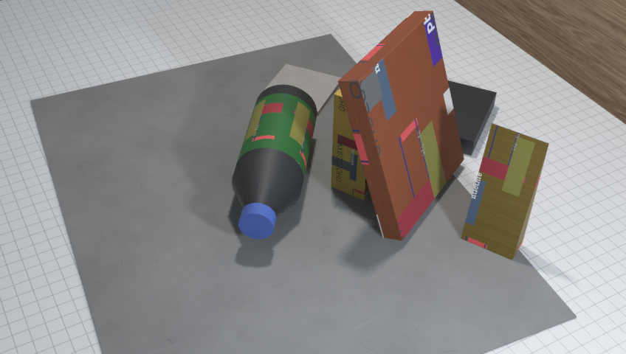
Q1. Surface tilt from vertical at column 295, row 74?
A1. 90°

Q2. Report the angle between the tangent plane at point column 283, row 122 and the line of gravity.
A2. 76°

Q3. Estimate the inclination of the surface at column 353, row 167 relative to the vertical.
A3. 0°

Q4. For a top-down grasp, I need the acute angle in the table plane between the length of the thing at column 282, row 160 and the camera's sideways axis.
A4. 83°

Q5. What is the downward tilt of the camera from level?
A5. 41°

